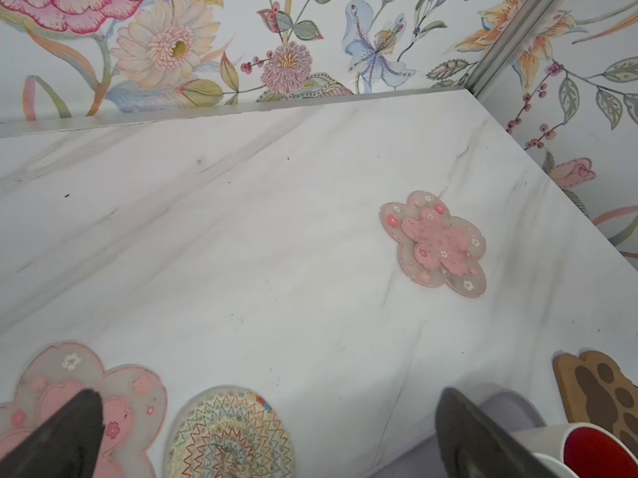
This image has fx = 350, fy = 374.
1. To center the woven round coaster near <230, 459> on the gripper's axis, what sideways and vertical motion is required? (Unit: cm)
Left: 3.1 cm; down: 20.8 cm
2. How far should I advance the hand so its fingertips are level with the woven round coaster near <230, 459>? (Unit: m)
0.109 m
